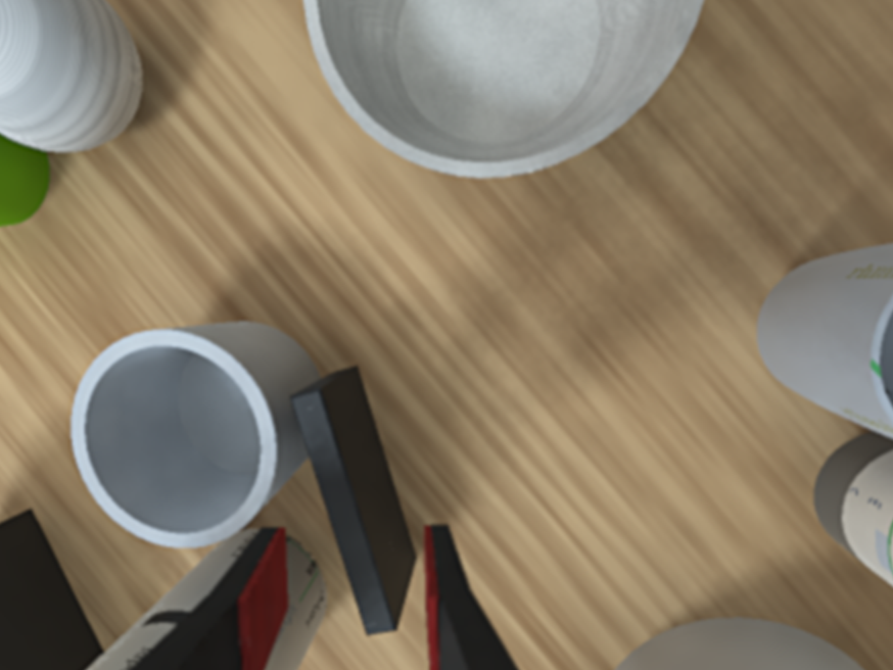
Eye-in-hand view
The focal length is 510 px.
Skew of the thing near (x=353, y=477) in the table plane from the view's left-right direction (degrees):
74
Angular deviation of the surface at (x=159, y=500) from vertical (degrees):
1
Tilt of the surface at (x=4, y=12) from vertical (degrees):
66
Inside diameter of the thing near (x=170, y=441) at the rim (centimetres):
5.9
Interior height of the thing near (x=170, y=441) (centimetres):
4.7
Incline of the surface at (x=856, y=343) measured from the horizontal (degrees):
90
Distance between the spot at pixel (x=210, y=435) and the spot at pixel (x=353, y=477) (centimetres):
7.7
